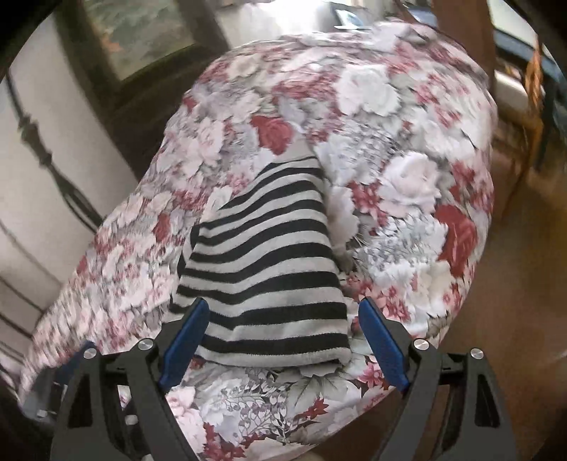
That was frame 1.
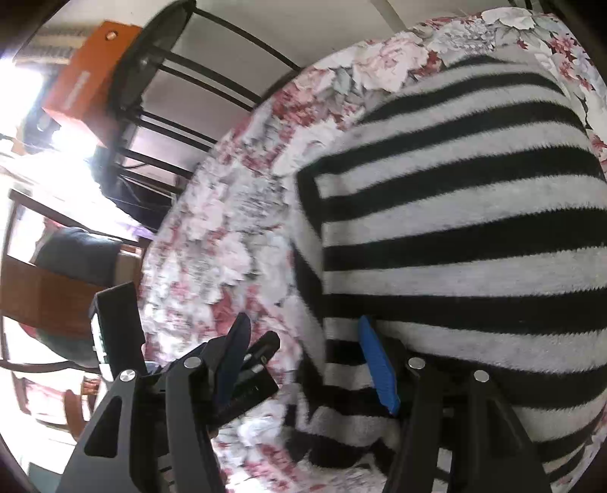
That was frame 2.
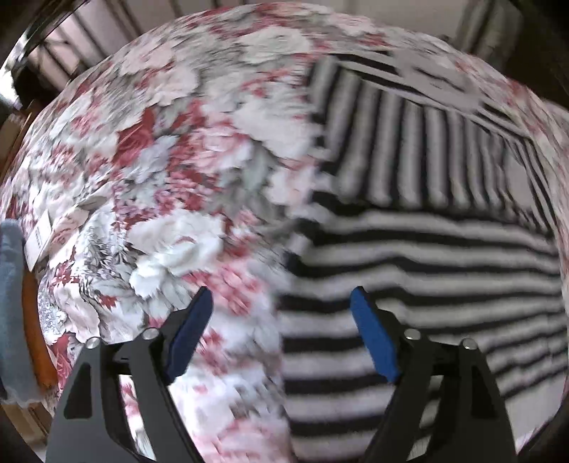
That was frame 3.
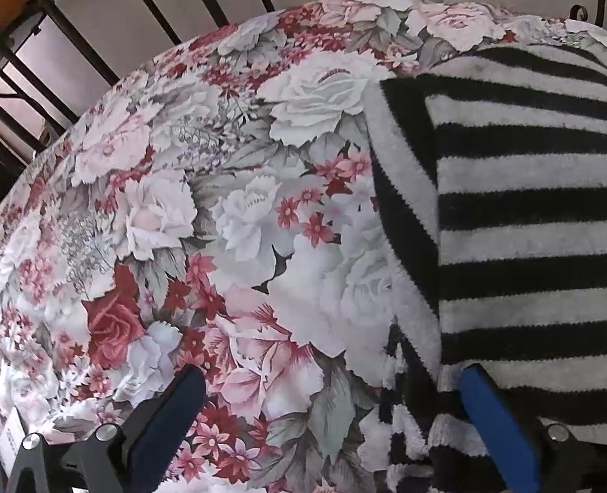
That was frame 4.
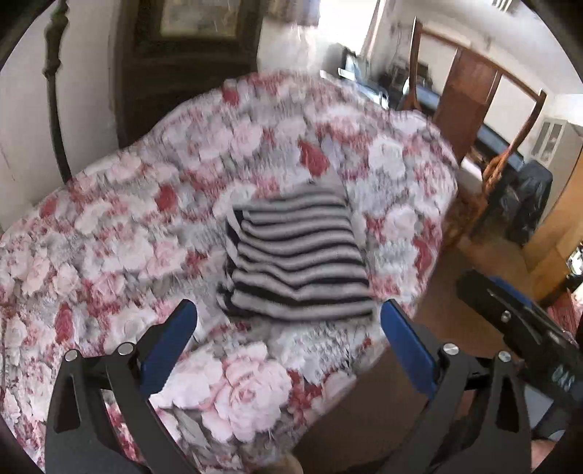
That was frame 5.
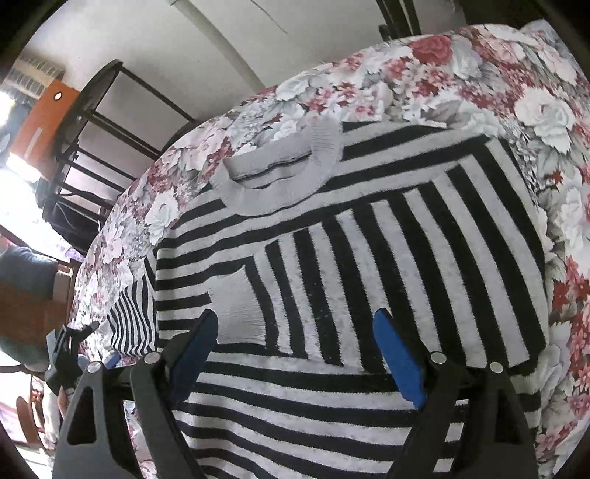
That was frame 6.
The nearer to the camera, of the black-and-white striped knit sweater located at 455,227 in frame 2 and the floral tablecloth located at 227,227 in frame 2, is the black-and-white striped knit sweater.
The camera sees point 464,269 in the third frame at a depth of 136 millimeters.
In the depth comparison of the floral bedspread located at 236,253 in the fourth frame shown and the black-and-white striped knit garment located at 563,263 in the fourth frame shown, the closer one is the black-and-white striped knit garment.
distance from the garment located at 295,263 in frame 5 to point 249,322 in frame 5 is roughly 99 millimeters
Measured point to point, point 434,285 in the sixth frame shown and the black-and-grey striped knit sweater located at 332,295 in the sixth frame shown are 75 millimeters apart.
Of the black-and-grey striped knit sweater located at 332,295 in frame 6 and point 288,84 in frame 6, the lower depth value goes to the black-and-grey striped knit sweater located at 332,295 in frame 6.
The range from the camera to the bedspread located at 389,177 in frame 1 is 197 millimeters.
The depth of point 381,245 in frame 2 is 122 millimeters.
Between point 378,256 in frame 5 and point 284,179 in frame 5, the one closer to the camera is point 378,256 in frame 5.
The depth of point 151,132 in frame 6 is 669 millimeters.
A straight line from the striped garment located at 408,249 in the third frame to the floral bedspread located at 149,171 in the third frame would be 249 millimeters long.
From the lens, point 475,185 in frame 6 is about 124 millimeters away.
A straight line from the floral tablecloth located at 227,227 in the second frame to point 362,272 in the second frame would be 233 millimeters long.
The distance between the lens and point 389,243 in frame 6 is 154 millimeters.
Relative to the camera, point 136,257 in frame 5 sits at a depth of 327 millimeters.
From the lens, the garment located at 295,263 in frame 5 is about 298 millimeters away.
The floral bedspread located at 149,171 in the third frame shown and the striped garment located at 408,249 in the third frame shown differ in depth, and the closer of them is the striped garment.
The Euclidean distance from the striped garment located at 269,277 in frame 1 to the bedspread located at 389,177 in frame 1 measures 157 millimeters.
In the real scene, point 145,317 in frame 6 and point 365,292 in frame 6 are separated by 325 millimeters, point to point.
